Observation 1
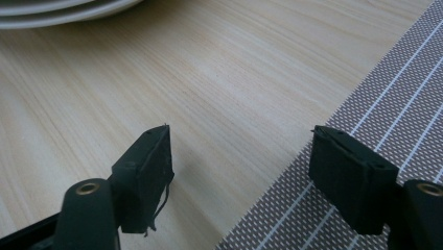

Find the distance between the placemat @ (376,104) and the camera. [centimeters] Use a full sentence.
The placemat @ (376,104) appears at a camera distance of 12.3 centimeters.
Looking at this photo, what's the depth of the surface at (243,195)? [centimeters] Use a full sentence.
The surface at (243,195) lies at roughly 10.3 centimeters from the camera.
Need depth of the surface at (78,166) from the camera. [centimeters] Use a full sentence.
The camera sees the surface at (78,166) at a depth of 11.5 centimeters.
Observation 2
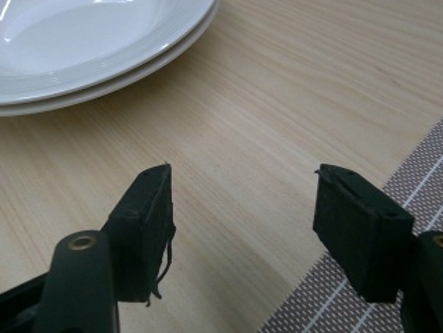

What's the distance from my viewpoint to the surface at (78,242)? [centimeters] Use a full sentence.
The z-distance from the camera to the surface at (78,242) is 6.5 centimeters.
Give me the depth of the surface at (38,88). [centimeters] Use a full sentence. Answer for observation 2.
The surface at (38,88) appears at a camera distance of 14.1 centimeters.
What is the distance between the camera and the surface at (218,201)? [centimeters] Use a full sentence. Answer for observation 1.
From the lens, the surface at (218,201) is about 10.3 centimeters away.
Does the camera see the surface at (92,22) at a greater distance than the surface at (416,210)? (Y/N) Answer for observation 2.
Y
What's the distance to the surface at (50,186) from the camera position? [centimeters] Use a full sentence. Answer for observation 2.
From where the picture was taken, the surface at (50,186) is about 15.7 centimeters away.
